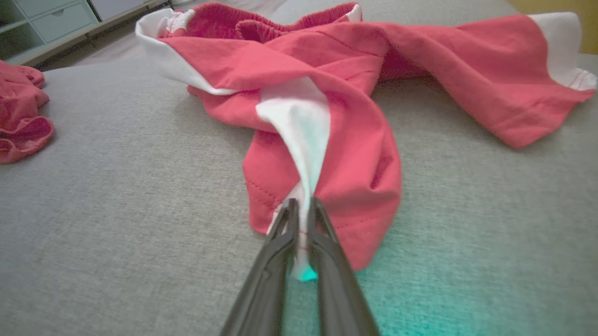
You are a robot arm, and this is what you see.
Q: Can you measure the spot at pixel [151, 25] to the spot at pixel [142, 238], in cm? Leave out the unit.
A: 15.3
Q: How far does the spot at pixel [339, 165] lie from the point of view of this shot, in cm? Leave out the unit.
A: 10.8
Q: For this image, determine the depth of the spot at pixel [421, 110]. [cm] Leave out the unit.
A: 15.8
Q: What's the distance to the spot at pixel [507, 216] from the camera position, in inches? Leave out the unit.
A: 4.1
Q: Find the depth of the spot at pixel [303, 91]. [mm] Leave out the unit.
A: 127
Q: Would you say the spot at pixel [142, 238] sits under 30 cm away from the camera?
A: Yes.
